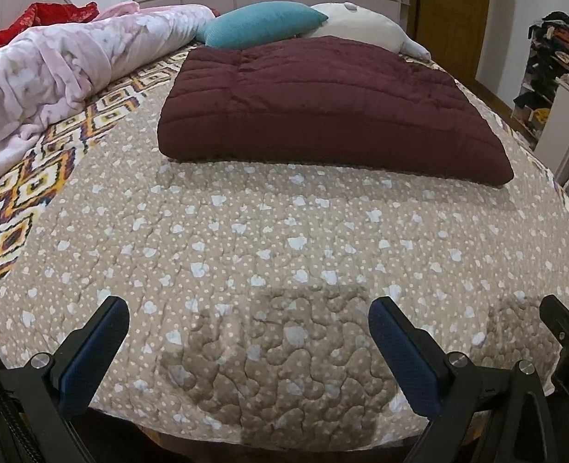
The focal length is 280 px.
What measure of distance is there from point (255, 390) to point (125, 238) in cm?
19.8

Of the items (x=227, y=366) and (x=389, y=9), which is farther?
(x=389, y=9)

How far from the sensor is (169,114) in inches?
12.30

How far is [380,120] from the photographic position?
0.988 feet

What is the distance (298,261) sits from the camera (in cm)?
25.6

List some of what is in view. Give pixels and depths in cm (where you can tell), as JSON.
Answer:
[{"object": "pink fleece blanket", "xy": [2, 92]}, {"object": "beige dotted bedspread", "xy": [251, 240], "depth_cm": 26.9}, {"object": "teal cushion", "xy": [262, 23], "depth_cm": 72.9}, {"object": "cream plush toy", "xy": [362, 25], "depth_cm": 76.9}, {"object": "maroon quilted puffer coat", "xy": [332, 111], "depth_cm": 30.1}]

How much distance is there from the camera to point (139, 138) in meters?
0.39

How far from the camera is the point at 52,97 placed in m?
0.45

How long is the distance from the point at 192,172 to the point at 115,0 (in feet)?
7.16

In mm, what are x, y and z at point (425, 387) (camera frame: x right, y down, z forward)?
(43, 47, 68)

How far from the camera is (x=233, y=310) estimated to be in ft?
0.70

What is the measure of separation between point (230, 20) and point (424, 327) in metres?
0.97

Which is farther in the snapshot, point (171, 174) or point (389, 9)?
point (389, 9)

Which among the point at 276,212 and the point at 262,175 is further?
the point at 262,175

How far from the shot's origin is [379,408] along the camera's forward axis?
175mm

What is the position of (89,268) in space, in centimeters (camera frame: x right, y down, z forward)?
(-18.9, 3.9, 22.9)

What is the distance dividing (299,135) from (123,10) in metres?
1.26

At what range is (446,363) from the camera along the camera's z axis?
7.0cm
